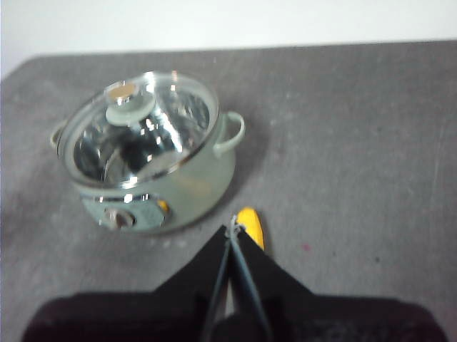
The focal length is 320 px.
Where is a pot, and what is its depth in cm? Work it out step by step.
Pixel: (193, 185)
Edge pixels: (79, 192), (229, 111)
Apparent size = √((229 − 79)² + (192 − 111)²) = 170 px
Physical size ≈ 22.7 cm
Distance = focal length × physical size ÷ apparent size = 320 × 22.7 ÷ 170 = 42.7 cm
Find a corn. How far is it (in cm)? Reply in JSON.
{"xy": [251, 225], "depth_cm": 43.5}
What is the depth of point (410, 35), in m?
0.674
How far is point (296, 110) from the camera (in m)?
0.614
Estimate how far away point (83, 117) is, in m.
0.478
